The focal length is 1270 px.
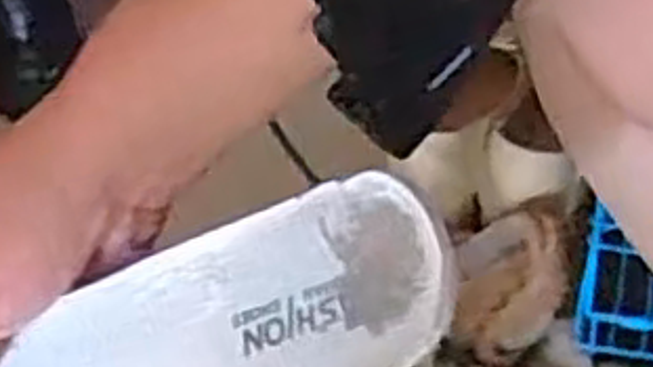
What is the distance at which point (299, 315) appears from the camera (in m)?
0.355

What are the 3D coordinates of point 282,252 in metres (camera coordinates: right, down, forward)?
(-0.012, 0.020, 0.360)

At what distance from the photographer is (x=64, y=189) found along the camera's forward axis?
0.372 m

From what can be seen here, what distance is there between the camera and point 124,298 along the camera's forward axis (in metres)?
0.377

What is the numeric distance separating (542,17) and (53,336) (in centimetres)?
18.7

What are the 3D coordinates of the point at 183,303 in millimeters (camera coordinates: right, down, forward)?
(-41, 35, 370)

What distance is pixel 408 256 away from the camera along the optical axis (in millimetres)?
340

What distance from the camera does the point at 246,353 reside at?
0.360m

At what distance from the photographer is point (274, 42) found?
36.9 centimetres

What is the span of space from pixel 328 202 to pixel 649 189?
0.150 metres

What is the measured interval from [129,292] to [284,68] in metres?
0.081

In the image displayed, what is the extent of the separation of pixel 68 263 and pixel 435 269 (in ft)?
0.381

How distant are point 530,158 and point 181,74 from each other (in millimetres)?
464

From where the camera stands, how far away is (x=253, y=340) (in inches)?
14.15

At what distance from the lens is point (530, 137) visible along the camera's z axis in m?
0.803

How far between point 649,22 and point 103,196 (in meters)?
0.178

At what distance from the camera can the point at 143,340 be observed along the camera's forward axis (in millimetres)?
374

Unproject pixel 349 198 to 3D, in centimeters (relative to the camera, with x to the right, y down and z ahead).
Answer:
(0.6, 0.4, 35.1)
